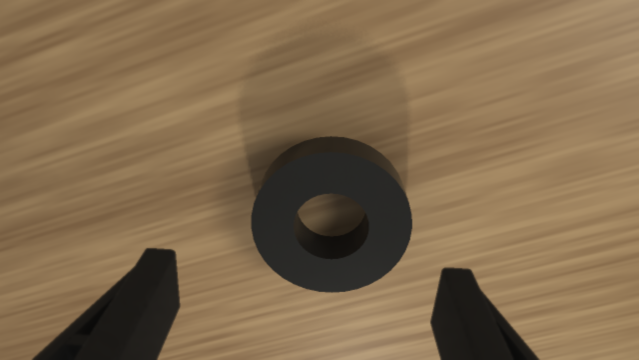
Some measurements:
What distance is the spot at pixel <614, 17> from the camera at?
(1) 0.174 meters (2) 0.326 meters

(1) 0.174 meters

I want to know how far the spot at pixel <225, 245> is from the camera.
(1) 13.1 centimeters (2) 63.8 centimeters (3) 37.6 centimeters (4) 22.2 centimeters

(4) 22.2 centimeters

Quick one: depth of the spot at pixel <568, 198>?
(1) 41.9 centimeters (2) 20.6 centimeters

(2) 20.6 centimeters

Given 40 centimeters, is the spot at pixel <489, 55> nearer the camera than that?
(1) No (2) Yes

(2) Yes

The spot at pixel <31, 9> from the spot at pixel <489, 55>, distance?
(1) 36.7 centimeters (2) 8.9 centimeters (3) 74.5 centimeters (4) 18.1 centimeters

(4) 18.1 centimeters

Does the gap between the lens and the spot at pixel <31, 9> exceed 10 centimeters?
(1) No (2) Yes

(2) Yes

